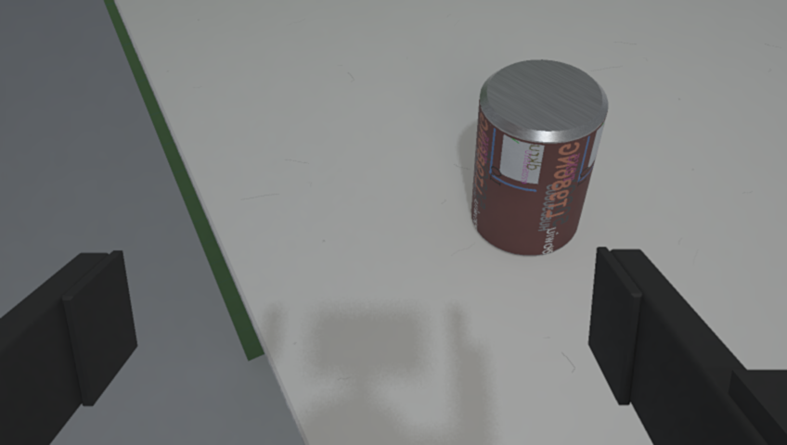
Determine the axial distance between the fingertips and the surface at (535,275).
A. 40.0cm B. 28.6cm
B
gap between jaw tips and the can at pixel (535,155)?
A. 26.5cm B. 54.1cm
A
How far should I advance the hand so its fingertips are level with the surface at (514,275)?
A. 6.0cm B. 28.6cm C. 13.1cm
B
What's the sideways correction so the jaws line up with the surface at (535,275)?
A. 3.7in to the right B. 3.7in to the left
A
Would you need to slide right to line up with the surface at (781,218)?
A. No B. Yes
B
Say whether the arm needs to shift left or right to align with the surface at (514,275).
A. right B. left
A
